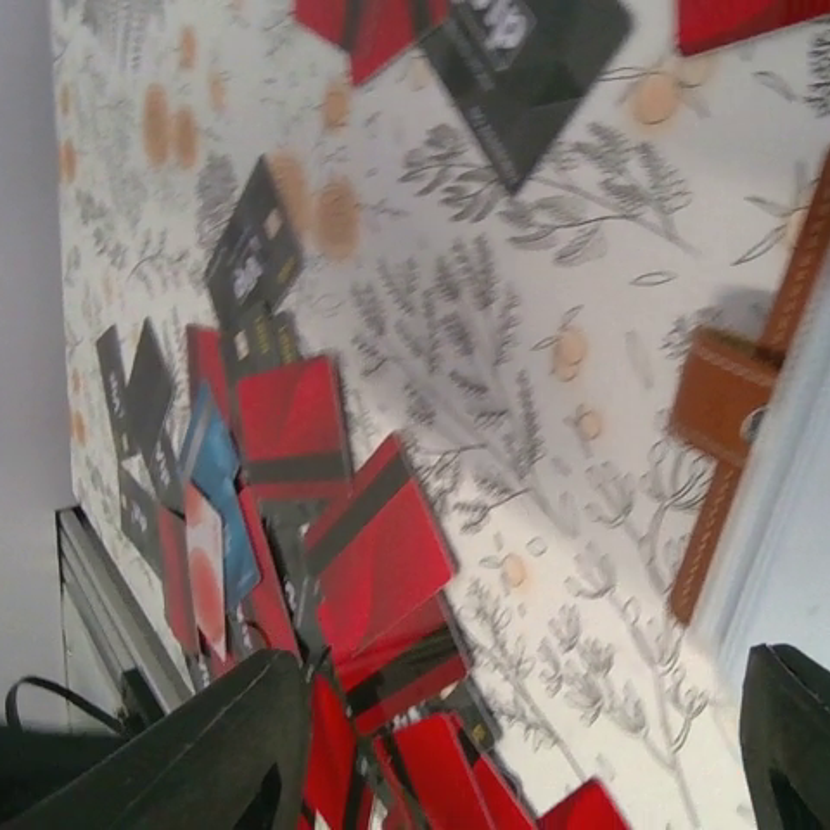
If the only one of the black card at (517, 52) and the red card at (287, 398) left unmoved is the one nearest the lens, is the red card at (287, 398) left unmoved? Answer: no
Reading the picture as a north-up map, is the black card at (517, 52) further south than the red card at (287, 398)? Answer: no
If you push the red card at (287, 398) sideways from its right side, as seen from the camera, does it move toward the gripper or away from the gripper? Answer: away from the gripper
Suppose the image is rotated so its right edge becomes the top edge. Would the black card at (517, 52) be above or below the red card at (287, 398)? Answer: above
